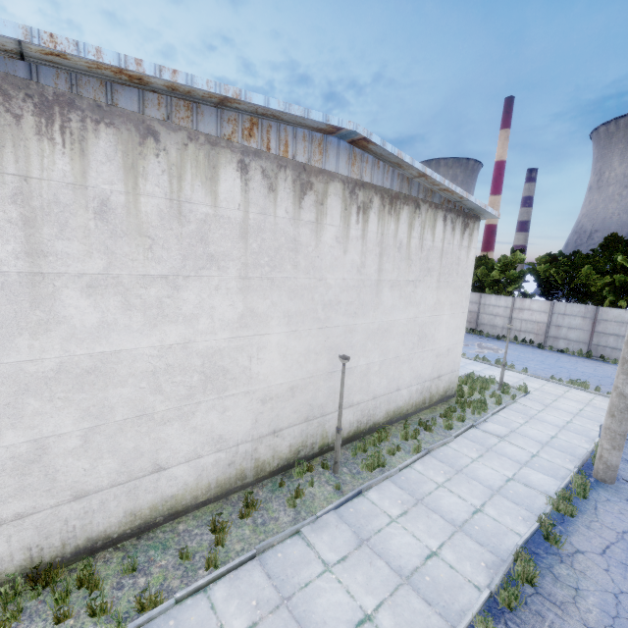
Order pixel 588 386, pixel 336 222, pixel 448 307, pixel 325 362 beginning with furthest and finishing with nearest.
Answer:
1. pixel 588 386
2. pixel 448 307
3. pixel 325 362
4. pixel 336 222

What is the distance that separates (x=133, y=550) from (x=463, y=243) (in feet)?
45.0

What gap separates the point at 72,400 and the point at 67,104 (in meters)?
4.68

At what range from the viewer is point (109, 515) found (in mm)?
6012

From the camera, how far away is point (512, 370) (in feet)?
61.3

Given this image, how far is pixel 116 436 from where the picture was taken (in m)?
5.86

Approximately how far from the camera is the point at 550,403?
1430cm

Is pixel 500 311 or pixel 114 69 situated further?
pixel 500 311

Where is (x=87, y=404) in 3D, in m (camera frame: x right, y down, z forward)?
(-3.96, 1.59, 5.50)

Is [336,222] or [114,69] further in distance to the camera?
[336,222]

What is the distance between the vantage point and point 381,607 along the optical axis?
17.5 ft

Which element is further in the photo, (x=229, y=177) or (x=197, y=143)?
(x=229, y=177)

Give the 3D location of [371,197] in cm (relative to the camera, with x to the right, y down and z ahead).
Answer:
(164, -332, 898)

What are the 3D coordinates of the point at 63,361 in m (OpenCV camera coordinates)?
(-4.14, 0.79, 5.18)

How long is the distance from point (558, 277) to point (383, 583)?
30.3m

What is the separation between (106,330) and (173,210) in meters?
2.45

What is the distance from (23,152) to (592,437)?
1739 centimetres

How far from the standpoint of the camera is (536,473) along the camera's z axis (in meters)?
9.16

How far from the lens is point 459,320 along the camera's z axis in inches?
531

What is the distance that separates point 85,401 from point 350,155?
8.03 metres

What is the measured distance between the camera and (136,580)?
18.2 feet

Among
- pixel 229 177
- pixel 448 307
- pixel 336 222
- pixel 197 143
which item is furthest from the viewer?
pixel 448 307

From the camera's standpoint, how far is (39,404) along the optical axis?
508 cm
